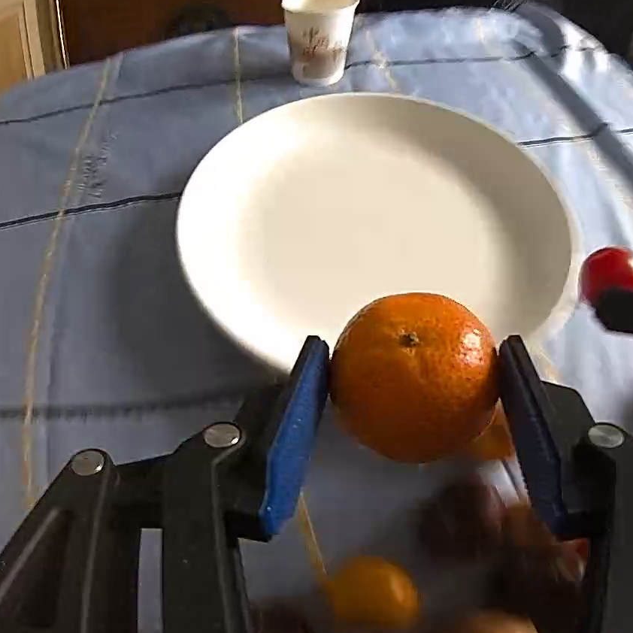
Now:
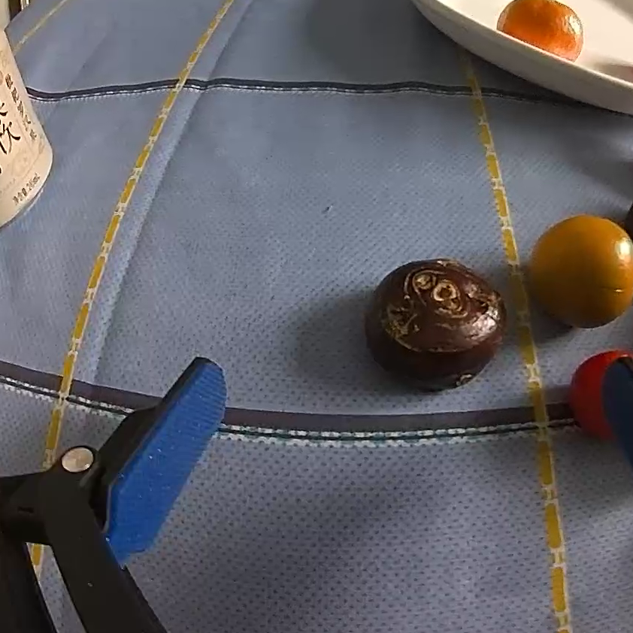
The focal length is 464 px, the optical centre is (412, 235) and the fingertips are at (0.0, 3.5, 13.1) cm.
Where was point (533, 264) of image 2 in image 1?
[335, 589]
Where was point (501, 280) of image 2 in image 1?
[311, 601]
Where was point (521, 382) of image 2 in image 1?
out of view
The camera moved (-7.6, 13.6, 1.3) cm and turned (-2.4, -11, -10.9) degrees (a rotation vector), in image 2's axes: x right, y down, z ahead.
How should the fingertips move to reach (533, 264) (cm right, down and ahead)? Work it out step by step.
Same point in image 1: (335, 589)
Lens distortion: too large to triangulate
Depth by eye ≈ 15.3 cm
Right of the camera = (x − centre x) × depth / focal length = (533 − 412) × 15.3 / 464 = 4.0 cm
Down from the camera = (y − centre y) × depth / focal length = (264 − 235) × 15.3 / 464 = 1.0 cm
From the fingertips = (right, down, depth) − fingertips = (4.0, 1.0, 15.3) − (0.0, 3.5, 13.1) = (4.0, -2.5, 2.2) cm
If I closed now, would that point be between the fingertips? no
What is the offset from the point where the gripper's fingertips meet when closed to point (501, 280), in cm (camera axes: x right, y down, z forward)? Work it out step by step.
Same point in image 1: (311, 601)
Lens distortion: too large to triangulate
Depth by eye ≈ 16.5 cm
Right of the camera = (x − centre x) × depth / focal length = (501 − 412) × 16.5 / 464 = 3.2 cm
Down from the camera = (y − centre y) × depth / focal length = (280 − 235) × 16.5 / 464 = 1.6 cm
From the fingertips = (right, down, depth) − fingertips = (3.2, 1.6, 16.5) − (0.0, 3.5, 13.1) = (3.2, -1.9, 3.4) cm
If I closed now, would that point be between the fingertips? no
